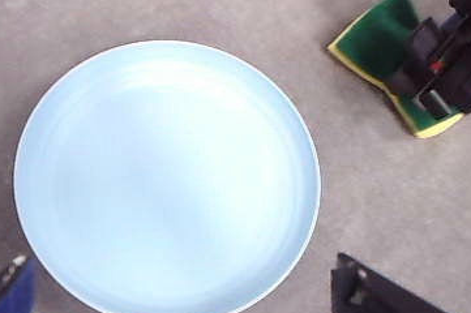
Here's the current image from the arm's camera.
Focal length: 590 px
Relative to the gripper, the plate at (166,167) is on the left.
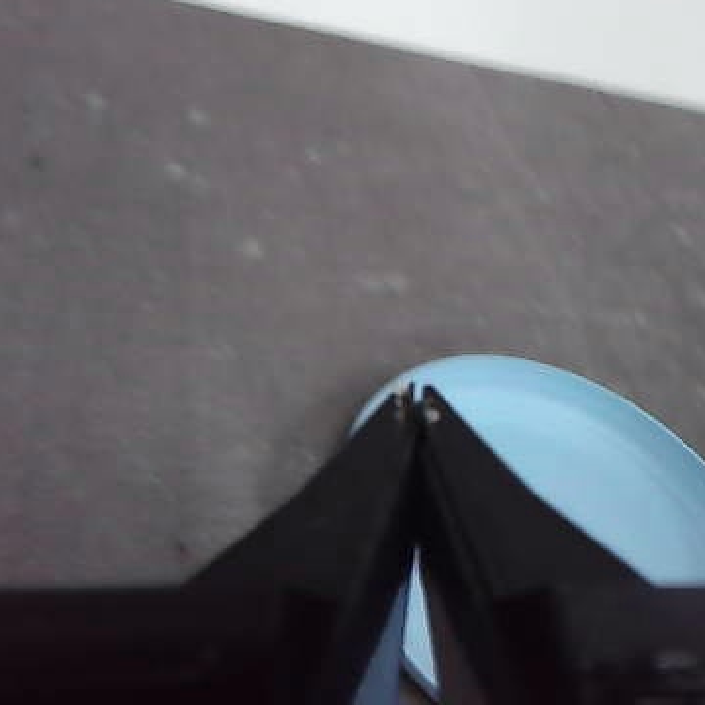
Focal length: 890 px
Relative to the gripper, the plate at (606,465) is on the right.
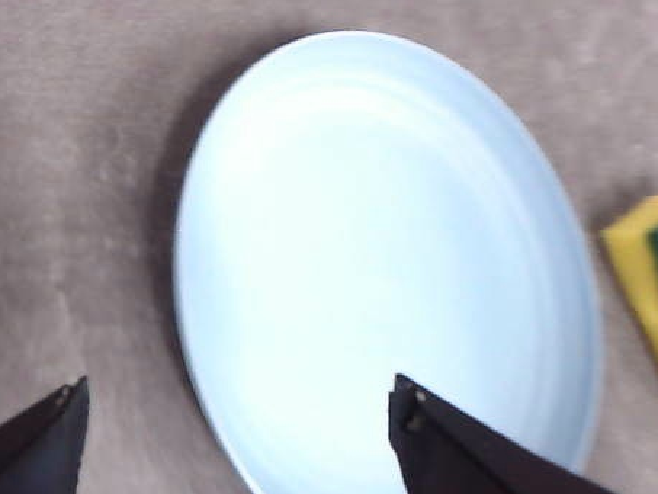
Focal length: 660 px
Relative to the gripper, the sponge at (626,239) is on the right.
